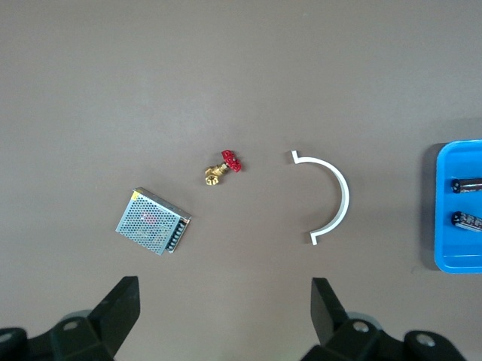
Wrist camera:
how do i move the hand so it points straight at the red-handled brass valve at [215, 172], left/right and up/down Left by 47 millimeters, up by 47 millimeters
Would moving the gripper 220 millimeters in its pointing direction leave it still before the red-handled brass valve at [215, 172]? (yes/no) Yes
